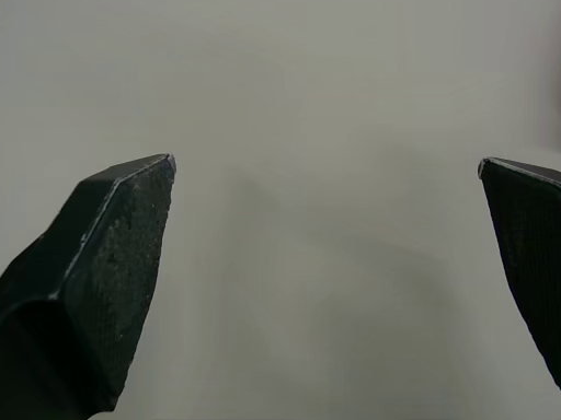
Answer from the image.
the surface at (116, 351) distance to camera = 0.069 m.
estimated depth of the surface at (511, 240) = 0.082 m.
camera range to the surface at (94, 233) = 0.063 m.
Euclidean distance the surface at (94, 233) to the surface at (139, 275) = 0.017 m.
Distance (the surface at (136, 234), the surface at (116, 351)) = 0.019 m.
